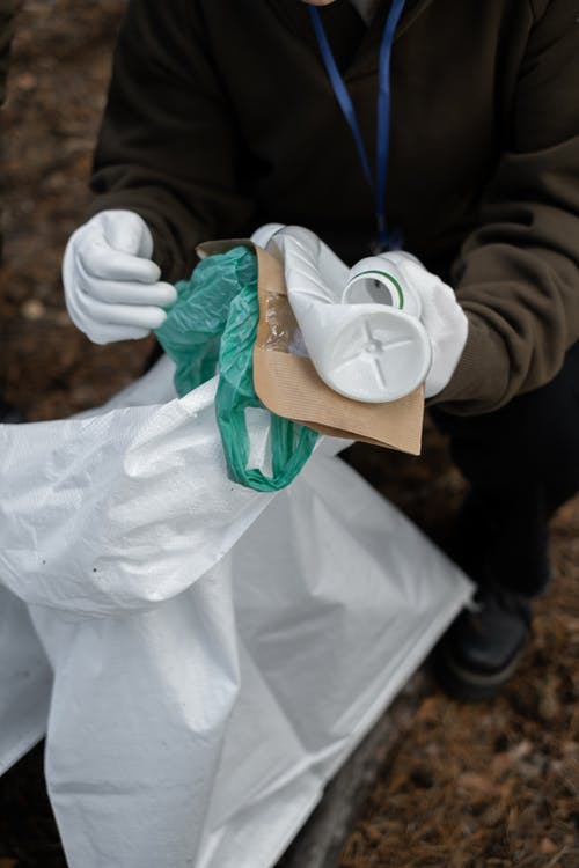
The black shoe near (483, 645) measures 8.9 cm across.
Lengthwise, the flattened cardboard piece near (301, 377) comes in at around 23.8 cm.
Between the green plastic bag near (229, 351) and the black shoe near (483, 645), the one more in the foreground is the green plastic bag.
